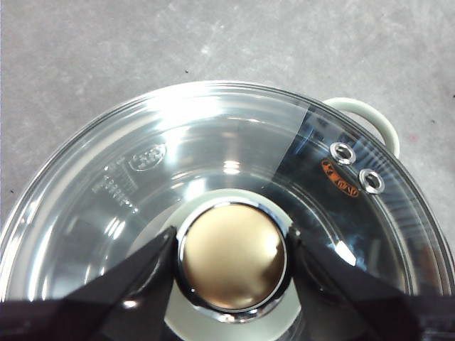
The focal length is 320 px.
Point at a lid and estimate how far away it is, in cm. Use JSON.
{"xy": [182, 142], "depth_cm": 21.3}
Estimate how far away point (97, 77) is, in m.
0.380
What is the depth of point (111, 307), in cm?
8.6
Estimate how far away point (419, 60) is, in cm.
42.1
